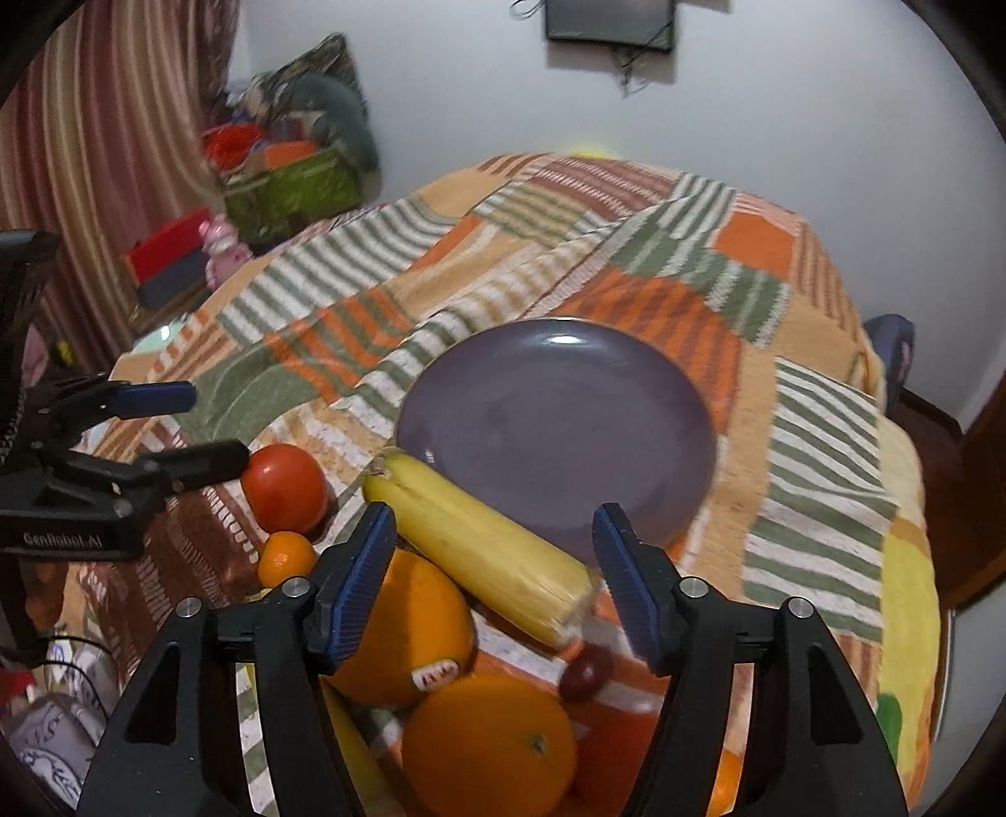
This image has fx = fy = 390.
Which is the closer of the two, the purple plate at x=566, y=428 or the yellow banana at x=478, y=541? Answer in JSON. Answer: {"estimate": "yellow banana"}
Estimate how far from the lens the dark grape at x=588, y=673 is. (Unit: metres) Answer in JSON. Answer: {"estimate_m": 0.128}
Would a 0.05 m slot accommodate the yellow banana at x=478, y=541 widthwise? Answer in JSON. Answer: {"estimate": true}
